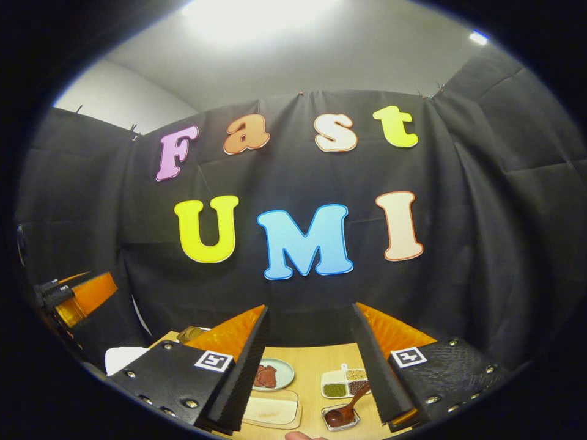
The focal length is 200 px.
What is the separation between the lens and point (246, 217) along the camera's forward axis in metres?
0.741

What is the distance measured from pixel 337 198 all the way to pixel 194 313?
0.849m

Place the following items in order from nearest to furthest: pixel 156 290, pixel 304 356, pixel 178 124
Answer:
pixel 304 356 → pixel 156 290 → pixel 178 124

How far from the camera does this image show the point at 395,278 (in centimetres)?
64.5

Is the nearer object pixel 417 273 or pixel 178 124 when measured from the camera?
pixel 417 273

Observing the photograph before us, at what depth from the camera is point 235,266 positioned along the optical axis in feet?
2.387

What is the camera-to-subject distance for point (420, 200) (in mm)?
663

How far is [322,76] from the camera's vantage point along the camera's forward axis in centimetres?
117.8

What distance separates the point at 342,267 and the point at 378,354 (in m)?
0.638

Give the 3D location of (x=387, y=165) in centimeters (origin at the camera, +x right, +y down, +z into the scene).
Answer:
(38.3, -25.8, 70.7)

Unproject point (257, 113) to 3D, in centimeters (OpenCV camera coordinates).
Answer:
(-18.4, -59.5, 82.3)

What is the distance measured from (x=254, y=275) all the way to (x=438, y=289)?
755 millimetres

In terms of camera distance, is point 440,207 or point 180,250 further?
point 180,250

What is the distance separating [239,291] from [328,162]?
68.1cm

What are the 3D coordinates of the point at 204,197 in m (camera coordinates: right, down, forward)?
(-0.379, -0.108, 0.769)

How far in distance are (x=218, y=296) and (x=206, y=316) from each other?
146 mm

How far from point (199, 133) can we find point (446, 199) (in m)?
1.203

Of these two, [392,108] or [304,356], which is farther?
[392,108]

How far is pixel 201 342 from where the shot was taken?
0.081m

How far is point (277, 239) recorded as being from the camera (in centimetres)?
71.8

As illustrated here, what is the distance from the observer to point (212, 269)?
735 mm

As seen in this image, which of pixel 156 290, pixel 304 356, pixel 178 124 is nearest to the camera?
pixel 304 356

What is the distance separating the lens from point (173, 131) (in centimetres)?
84.3
